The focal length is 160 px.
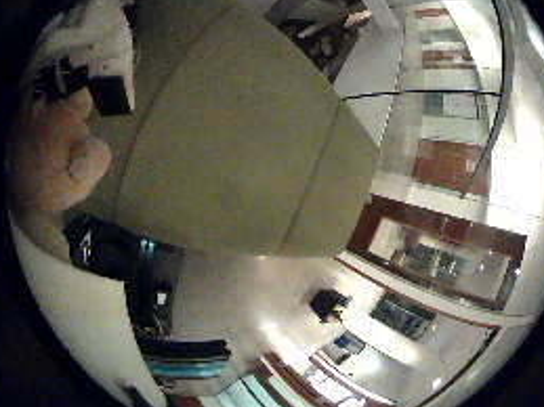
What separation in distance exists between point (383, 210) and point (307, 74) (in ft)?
5.897

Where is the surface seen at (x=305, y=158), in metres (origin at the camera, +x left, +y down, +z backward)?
(-0.124, -0.165, -0.553)

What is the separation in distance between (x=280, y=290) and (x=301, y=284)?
0.997 feet

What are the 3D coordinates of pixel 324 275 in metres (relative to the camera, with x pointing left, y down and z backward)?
(-0.670, 0.988, -1.964)

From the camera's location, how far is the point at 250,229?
0.537 meters

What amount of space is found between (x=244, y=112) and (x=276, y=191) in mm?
277

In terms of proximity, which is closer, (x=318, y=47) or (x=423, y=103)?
(x=423, y=103)

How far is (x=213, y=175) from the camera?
1.356 ft

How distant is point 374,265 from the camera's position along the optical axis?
4.825 ft

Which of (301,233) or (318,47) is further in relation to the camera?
(318,47)

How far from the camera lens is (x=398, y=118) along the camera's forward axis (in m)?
1.647

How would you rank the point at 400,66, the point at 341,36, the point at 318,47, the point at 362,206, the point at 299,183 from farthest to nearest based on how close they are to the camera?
the point at 318,47, the point at 341,36, the point at 400,66, the point at 362,206, the point at 299,183

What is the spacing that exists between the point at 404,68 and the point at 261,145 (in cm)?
349.9

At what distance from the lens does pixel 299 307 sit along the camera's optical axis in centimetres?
186.8

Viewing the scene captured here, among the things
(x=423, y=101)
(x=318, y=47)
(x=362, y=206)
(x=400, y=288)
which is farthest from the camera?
(x=318, y=47)

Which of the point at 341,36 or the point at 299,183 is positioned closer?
the point at 299,183

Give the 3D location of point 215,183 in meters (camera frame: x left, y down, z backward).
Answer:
(0.159, -0.052, -0.425)

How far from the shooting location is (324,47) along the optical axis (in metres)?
3.907

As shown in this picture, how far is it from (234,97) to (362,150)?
711 millimetres

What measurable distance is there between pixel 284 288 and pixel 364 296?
7.091 ft

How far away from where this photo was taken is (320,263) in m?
1.817

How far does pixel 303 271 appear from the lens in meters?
1.678

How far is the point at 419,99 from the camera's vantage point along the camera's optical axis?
1388mm
